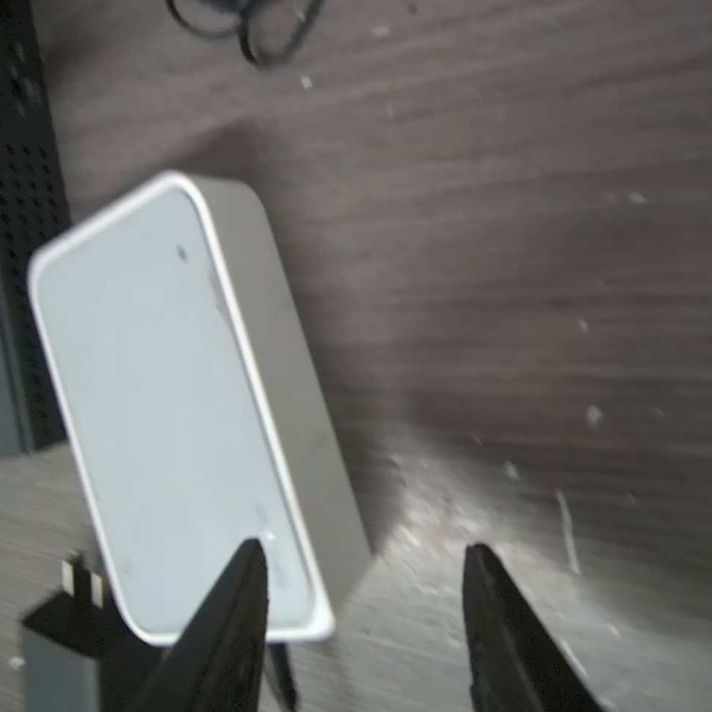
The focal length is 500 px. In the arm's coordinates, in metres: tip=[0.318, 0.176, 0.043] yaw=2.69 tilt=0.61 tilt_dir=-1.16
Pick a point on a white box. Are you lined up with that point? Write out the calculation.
White box: pixel (200, 429)
Spot straight below the gripper: (420, 498)
Gap right in the picture ≈ -0.046 m
Gap up in the picture ≈ 0.017 m
Picture right, in the arm's axes = (cos(yaw), sin(yaw)) = (cos(2.69), sin(2.69)) = (-0.900, 0.436)
Picture up, in the arm's axes = (-sin(yaw), cos(yaw)) = (-0.436, -0.900)
Move = gap right · picture right + gap up · picture up = -0.046 · (-0.900, 0.436) + 0.017 · (-0.436, -0.900) = (0.034, -0.035) m
Goal = tip + move = (0.318, 0.176) + (0.034, -0.035) = (0.352, 0.141) m
Length of the move = √(0.034² + (-0.035)²) = 0.049 m
Lined up (within 0.02 m)? 0.049 ≥ 0.02, so no
